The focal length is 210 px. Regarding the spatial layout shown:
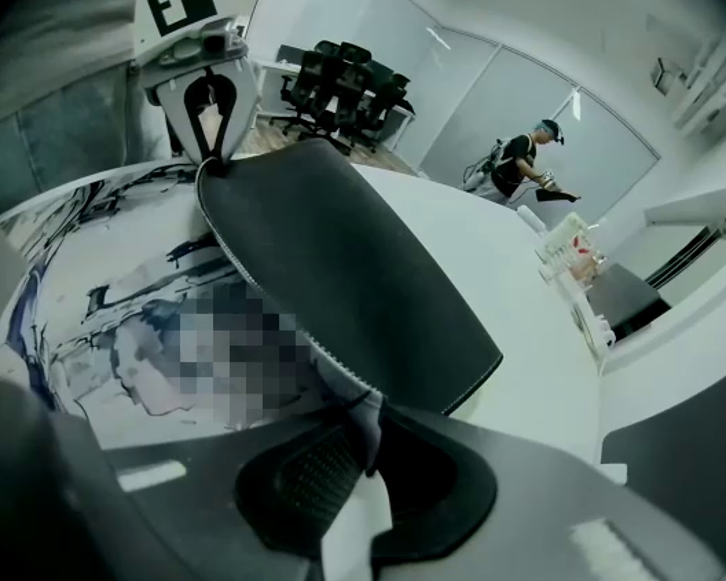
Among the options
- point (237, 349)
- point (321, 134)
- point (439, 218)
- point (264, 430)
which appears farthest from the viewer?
point (321, 134)

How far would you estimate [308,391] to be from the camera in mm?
105

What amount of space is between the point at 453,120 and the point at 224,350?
3.556m

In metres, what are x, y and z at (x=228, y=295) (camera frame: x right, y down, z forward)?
(-0.079, 0.002, 0.111)

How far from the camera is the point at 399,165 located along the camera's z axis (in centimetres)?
290.3

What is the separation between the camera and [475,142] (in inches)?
88.26

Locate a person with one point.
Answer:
(519, 165)

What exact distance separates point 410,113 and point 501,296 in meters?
3.690

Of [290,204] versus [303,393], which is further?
[290,204]

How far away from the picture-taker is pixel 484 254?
324 millimetres

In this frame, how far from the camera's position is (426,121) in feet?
8.587

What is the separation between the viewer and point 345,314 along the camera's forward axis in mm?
130

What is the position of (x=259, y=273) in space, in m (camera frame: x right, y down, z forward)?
(-0.066, -0.011, 0.126)

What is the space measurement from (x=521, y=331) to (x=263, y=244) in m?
0.310

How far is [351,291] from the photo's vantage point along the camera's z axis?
139mm

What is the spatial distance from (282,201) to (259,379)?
0.455ft

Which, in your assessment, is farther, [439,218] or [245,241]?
[439,218]

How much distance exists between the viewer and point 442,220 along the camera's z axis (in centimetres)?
32.4
